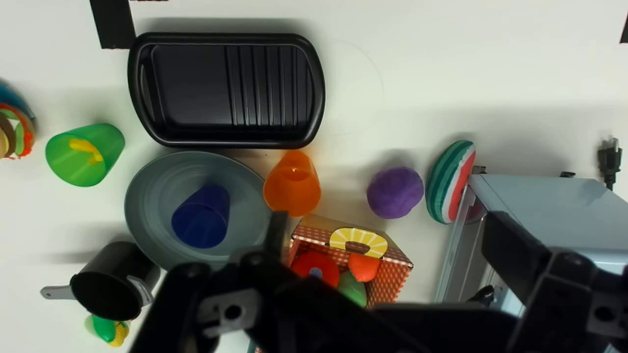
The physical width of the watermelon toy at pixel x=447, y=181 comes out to 5.2 centimeters.
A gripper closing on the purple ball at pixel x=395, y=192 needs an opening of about 8.3 centimeters.
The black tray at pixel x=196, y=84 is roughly 15.1 centimeters across.
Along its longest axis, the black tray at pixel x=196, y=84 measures 25.7 centimeters.
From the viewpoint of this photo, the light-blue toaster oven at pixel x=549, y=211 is 43.5 centimeters away.
